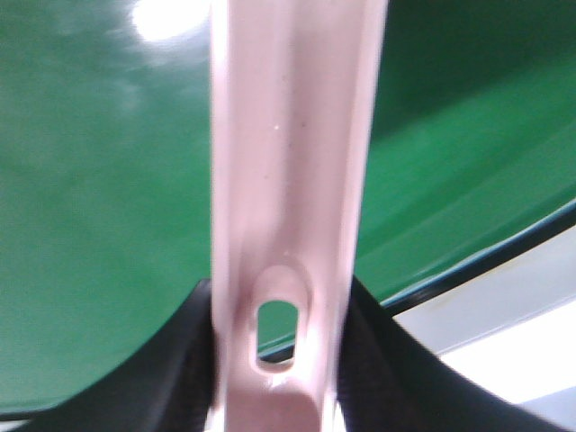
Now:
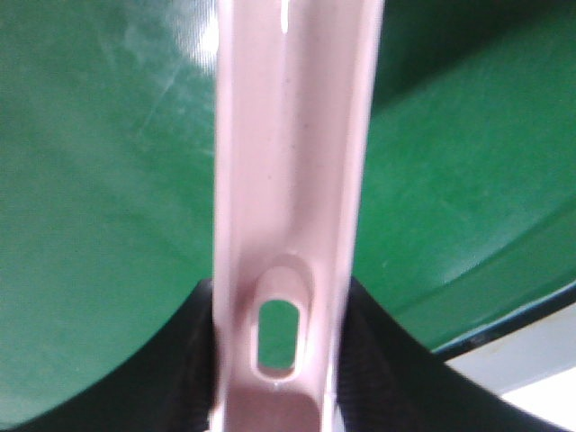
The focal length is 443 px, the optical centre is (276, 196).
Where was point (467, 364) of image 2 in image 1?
[408, 323]
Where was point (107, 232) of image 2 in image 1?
out of view
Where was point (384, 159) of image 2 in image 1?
hidden
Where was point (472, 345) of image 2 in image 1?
[414, 301]
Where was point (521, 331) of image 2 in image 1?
[468, 284]
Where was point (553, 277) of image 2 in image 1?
[507, 220]
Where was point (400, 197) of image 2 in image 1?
hidden
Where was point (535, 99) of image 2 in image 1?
out of view
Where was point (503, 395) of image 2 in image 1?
[446, 355]
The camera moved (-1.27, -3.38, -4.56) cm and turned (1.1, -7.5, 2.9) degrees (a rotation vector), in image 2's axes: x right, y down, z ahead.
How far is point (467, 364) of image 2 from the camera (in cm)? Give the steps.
Match in image 1: (408, 323)
Lens distortion: small
Without the rotation = (408, 323) rotated by (-1.1, 7.5, -2.9) degrees = (482, 330)
Disparity in y = 330 − 364 = -34 px
Pixels from centre = 330 − 196 = 134 px
Depth = (focal length × move down − pixels from centre × move ahead) ÷ disparity = (443 × (-3.38) − 134 × (-4.56)) ÷ (-34) = (-1497.34 − (-611.04)) ÷ (-34) = -886.3 ÷ (-34) = 26.1 cm
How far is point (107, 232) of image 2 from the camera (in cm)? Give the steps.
Match in image 1: out of view, so can't triangulate
Estimated depth ≈ 26.3 cm
